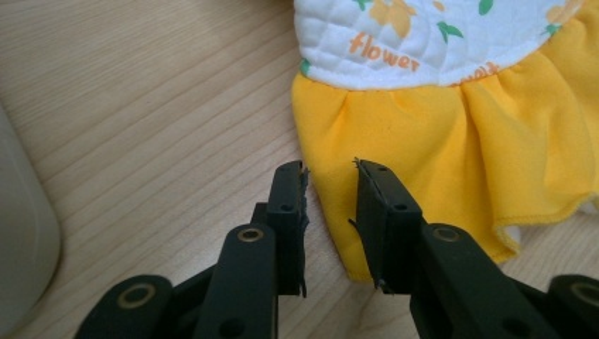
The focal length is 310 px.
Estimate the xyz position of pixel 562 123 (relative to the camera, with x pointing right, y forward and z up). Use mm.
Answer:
(106, 123, 19)

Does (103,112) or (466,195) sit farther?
(103,112)

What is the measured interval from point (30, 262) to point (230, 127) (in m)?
0.08

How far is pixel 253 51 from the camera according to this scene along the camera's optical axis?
0.15 meters

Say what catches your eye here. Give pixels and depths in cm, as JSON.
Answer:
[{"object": "little dress", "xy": [454, 134], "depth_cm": 10.5}]

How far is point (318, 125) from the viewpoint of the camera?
10.6cm

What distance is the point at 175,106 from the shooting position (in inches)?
5.49

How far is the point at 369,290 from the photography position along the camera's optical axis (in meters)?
0.11

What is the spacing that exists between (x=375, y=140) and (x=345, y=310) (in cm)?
6.1

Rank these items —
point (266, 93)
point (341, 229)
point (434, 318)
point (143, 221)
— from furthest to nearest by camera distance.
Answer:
point (266, 93), point (143, 221), point (341, 229), point (434, 318)

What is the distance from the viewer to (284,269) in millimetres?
78

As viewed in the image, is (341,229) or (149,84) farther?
(149,84)

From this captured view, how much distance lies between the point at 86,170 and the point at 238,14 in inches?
4.13

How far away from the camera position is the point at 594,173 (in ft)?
0.38

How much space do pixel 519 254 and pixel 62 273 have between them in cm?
17.3

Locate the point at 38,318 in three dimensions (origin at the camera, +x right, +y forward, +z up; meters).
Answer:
(-0.092, 0.107, -0.052)

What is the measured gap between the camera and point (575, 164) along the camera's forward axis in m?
0.12

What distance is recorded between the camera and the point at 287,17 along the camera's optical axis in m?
0.16
